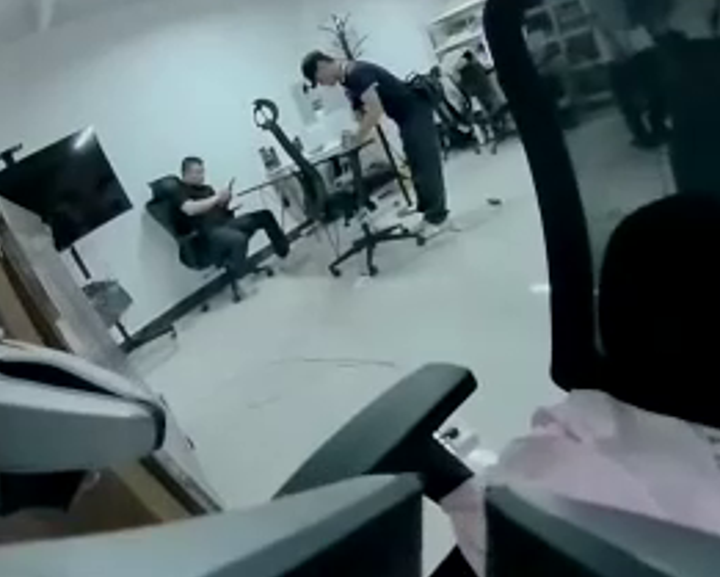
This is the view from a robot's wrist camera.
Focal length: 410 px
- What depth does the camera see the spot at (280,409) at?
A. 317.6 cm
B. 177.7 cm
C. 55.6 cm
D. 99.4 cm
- B
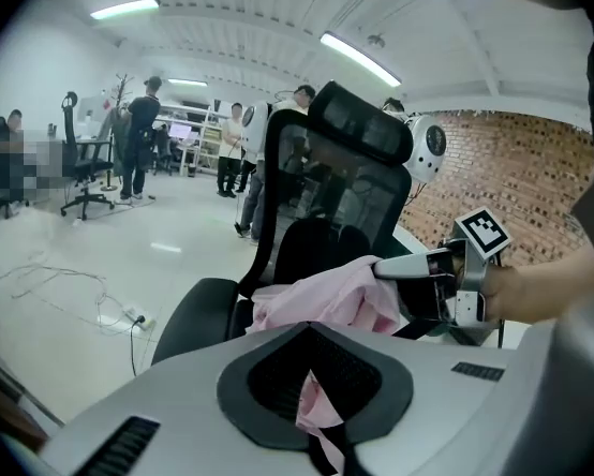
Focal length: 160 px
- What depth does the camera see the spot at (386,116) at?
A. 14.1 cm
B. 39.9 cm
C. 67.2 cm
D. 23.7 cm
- B
